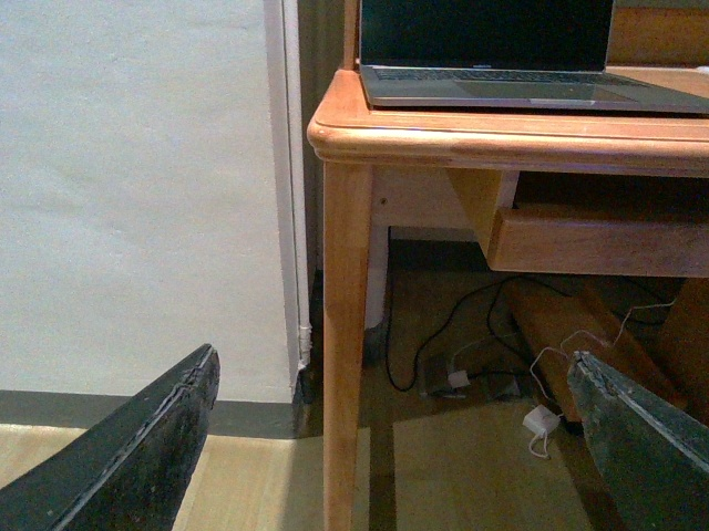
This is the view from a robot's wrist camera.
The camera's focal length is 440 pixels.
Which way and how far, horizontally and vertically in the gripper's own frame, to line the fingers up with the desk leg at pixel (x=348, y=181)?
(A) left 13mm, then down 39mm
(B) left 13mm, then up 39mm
A
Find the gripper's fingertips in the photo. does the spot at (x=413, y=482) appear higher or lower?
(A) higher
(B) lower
B
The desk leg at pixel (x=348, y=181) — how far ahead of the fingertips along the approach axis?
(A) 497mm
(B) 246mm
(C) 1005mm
B
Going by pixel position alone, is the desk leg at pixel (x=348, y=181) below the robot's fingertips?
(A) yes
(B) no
B
